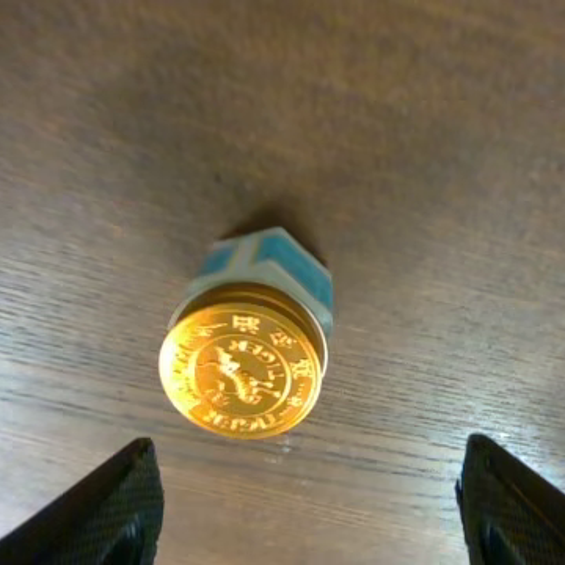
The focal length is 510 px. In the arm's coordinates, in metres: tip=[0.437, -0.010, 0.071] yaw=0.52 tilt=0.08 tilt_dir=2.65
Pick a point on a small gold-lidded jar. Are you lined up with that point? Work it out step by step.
Small gold-lidded jar: pixel (245, 342)
Going straight down, the gripper lands at: (315, 384)
Error right in the picture ≈ -0.015 m
Error up in the picture ≈ 0.011 m
Picture right, in the arm's axes = (cos(yaw), sin(yaw)) = (cos(0.52), sin(0.52)) = (0.868, 0.497)
Picture up, in the arm's axes = (-sin(yaw), cos(yaw)) = (-0.497, 0.868)
Move = error right · picture right + error up · picture up = -0.015 · (0.868, 0.497) + 0.011 · (-0.497, 0.868) = (-0.018, 0.002) m
Goal = tip + move = (0.437, -0.010) + (-0.018, 0.002) = (0.419, -0.008) m
Length of the move = √((-0.018)² + 0.002²) = 0.018 m
Lined up (within 0.02 m)? 0.018 < 0.02, so yes
